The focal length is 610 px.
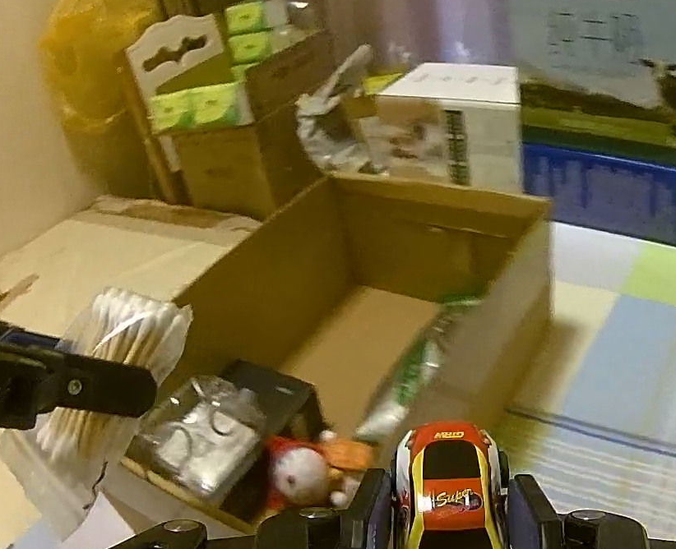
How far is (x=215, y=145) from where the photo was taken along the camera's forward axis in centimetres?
138.8

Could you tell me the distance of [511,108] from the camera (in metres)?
0.64

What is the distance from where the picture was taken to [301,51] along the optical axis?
1443 mm

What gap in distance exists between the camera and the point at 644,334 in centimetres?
49.3

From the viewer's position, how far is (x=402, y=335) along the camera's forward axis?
0.56 metres

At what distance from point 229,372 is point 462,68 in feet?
1.63

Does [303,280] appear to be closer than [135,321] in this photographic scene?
No

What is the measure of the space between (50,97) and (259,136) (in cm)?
77.2

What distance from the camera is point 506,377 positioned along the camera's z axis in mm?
439

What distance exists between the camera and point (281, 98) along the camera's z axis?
1391mm

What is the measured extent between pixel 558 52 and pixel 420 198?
0.706ft

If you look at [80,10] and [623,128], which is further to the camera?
[80,10]

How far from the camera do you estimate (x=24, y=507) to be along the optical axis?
84.6 cm

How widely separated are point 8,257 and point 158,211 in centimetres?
50.8

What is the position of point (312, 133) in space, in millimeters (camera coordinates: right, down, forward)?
(-64, -314, 1354)

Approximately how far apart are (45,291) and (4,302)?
0.14m

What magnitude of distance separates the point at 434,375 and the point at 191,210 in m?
1.33

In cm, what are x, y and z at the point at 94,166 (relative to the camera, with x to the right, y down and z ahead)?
(-76.1, -34.2, 178.6)

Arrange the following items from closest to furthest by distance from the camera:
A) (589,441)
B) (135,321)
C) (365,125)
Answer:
(135,321) → (589,441) → (365,125)

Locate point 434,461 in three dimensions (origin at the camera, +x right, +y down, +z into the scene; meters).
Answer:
(0.021, 0.043, 0.135)

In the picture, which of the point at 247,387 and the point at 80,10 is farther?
the point at 80,10

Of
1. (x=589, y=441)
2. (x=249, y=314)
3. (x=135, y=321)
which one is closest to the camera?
(x=135, y=321)

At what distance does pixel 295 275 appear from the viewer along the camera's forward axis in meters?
0.56
